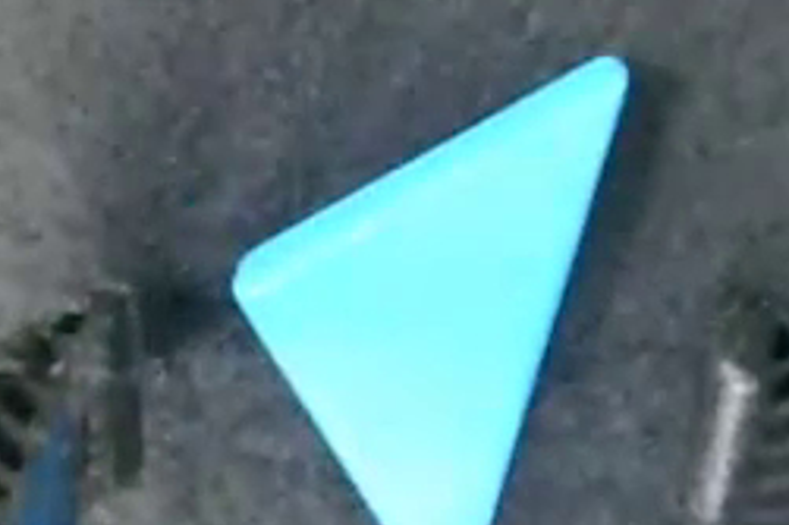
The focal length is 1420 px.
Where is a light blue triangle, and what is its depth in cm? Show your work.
Position in the image: (447, 309)
Edge pixels: (255, 247), (547, 345)
Span in pixels = √((547 − 255)² + (345 − 247)²) = 308 px
Physical span ≈ 2.4 cm
Depth = focal length × physical span ÷ span in pixels = 1420 × 2.4 ÷ 308 = 11.1 cm
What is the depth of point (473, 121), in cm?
11.2
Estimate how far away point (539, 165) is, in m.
0.109
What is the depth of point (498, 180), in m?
0.110
